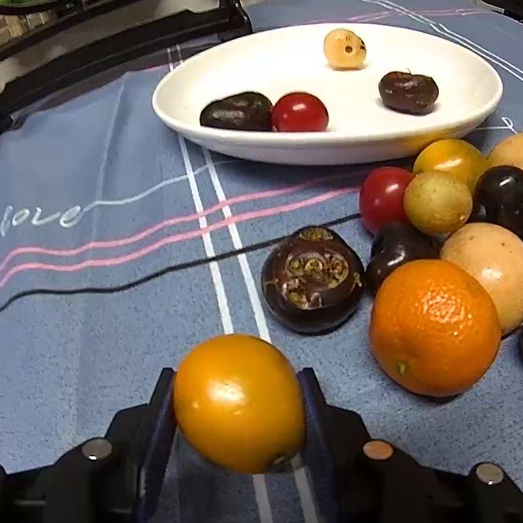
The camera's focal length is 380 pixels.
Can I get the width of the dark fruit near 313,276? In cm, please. around 4.0 centimeters
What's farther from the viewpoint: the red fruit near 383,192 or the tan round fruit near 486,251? the red fruit
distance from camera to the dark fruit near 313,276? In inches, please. around 5.5 inches
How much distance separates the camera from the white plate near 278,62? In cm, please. around 31.4 centimeters
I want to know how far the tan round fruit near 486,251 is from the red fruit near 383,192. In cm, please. around 5.2 centimeters
